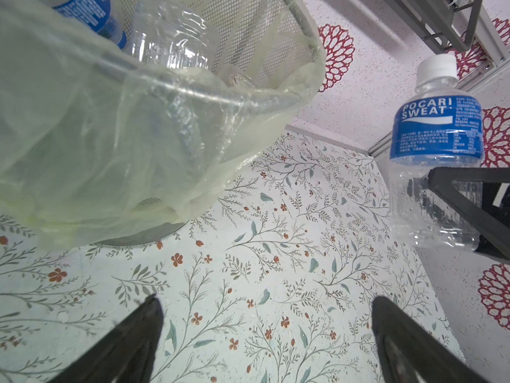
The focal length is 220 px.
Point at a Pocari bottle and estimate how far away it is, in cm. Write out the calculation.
Position in the image: (437, 132)
Edges: (431, 247), (442, 54)
Apparent span = sqrt((442 - 431)^2 + (247 - 54)^2) = 193 px
Actual span ≈ 15.1 cm
Depth = focal length * actual span / apparent span = 220 * 15.1 / 193 = 17.2 cm
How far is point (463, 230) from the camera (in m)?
0.173
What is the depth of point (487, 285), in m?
0.578
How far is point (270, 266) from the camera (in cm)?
38.5
